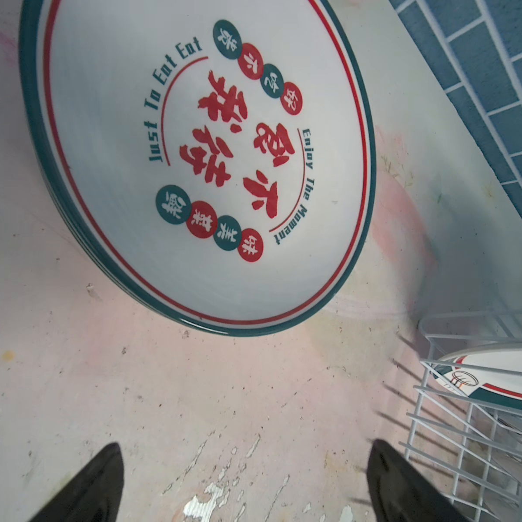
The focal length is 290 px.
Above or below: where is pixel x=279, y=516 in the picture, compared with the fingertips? below
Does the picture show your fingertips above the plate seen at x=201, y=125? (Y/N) N
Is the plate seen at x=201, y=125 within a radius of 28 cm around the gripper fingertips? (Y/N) Y
